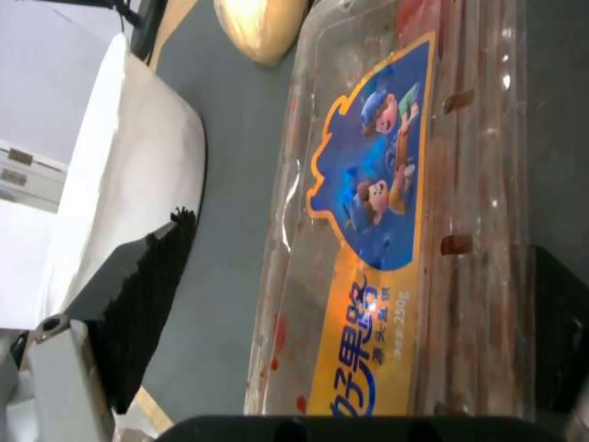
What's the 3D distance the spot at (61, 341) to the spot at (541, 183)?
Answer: 5.6 inches
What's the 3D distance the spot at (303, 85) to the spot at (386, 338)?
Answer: 4.0 inches
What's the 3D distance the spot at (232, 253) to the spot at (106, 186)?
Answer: 3.9 inches
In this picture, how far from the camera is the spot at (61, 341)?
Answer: 2.5 inches
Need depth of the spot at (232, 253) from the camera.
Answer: 8.9 inches
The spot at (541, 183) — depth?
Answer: 4.0 inches
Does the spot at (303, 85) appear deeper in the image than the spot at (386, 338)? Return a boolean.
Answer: True
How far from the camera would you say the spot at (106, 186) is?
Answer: 8.5 inches
